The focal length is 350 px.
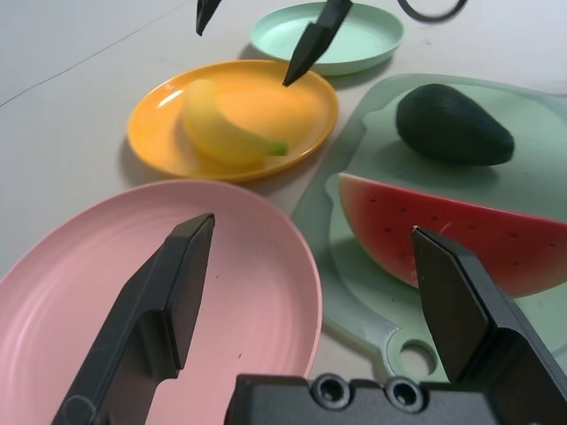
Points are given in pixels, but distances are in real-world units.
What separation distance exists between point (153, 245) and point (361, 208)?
0.132 m

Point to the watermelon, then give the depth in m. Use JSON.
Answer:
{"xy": [469, 232], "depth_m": 0.159}

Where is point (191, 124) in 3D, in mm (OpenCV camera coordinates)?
(-74, -73, 285)

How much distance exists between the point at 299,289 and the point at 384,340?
0.164 feet

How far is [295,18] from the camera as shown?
47.9 centimetres

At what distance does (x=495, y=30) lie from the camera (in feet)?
1.406

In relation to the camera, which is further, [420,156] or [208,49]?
[208,49]

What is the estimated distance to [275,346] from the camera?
0.177 meters

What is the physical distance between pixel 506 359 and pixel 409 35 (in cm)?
45.4

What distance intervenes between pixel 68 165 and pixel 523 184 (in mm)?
364

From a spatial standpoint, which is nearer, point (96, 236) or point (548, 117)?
point (96, 236)

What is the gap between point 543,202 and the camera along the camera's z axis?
0.234m

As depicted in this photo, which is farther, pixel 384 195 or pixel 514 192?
pixel 514 192

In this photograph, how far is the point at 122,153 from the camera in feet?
1.011

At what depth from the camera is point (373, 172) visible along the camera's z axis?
26.5 centimetres

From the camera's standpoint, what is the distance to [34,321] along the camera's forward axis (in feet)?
0.629

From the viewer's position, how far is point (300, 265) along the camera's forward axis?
0.192m

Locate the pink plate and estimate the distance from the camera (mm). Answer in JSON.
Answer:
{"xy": [258, 310], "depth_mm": 192}

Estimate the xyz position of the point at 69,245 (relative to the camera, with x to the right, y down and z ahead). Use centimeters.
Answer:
(-13.1, 2.0, 21.4)
